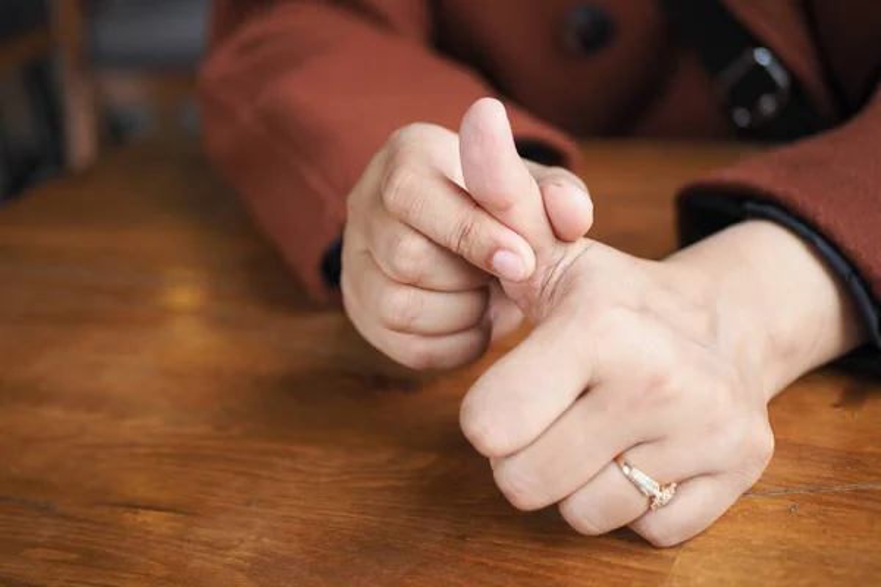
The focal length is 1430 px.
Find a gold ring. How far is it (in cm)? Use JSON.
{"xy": [646, 485], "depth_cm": 37.5}
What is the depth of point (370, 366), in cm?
48.1
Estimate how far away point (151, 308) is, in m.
0.540
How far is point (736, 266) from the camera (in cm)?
42.6
